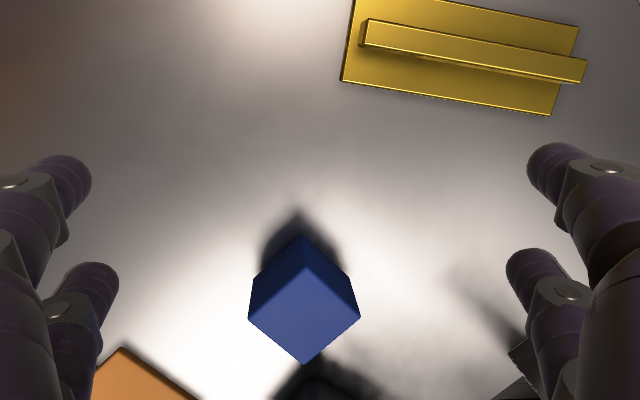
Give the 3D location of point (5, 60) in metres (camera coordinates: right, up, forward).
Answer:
(-0.180, 0.080, 0.229)

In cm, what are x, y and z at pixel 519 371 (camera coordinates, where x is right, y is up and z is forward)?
(16.6, -14.2, 33.2)

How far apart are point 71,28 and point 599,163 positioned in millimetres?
263

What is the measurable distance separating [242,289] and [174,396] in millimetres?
101

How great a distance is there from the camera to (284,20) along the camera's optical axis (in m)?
0.234

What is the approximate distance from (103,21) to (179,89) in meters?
0.053

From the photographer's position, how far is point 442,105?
0.844 feet

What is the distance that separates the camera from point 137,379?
0.963 feet

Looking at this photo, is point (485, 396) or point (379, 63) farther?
point (485, 396)

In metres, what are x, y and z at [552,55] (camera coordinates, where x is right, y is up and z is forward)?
(0.129, 0.080, 0.222)

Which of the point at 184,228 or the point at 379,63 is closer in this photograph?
the point at 379,63

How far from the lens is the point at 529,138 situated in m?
0.269

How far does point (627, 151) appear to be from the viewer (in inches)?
10.95

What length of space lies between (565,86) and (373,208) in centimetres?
14.7

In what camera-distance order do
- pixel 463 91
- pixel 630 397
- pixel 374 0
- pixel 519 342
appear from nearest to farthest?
pixel 630 397
pixel 374 0
pixel 463 91
pixel 519 342

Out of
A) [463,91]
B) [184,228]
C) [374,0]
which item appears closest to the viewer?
[374,0]

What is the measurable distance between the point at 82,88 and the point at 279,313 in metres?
0.177

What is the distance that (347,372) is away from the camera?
0.317 m

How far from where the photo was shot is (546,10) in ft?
0.802

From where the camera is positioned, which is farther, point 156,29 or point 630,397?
point 156,29

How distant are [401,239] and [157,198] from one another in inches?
6.63

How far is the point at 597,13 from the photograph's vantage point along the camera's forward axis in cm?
24.8

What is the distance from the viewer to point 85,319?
0.129 meters
